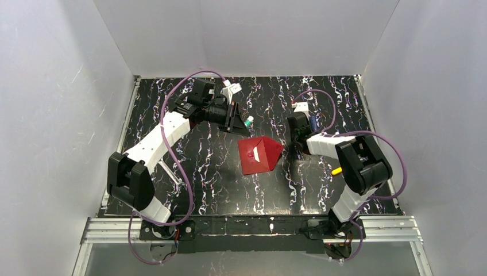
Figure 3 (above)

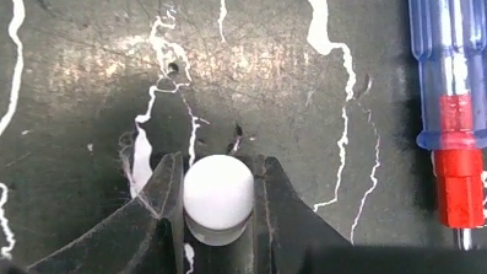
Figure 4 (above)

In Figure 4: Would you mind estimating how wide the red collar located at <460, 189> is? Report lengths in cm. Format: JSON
{"value_cm": 1.4}
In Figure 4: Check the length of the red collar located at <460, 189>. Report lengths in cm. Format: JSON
{"value_cm": 2.4}
